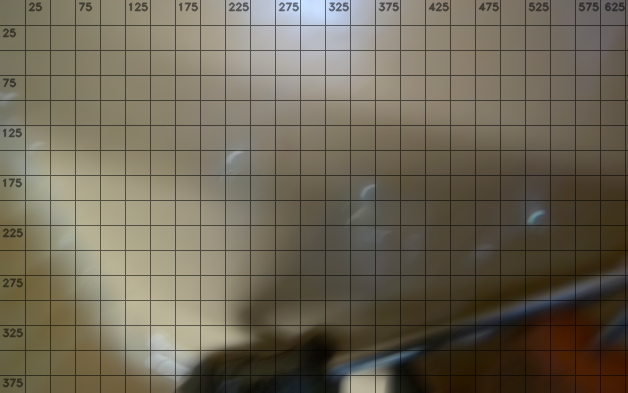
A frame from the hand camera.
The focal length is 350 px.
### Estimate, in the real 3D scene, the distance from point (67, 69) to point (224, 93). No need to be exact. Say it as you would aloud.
one inch

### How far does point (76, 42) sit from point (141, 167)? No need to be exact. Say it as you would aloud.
one inch

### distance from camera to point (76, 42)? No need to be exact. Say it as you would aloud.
two inches

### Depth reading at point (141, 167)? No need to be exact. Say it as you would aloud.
three inches

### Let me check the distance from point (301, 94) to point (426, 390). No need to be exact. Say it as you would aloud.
three inches

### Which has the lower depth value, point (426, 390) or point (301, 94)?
point (301, 94)

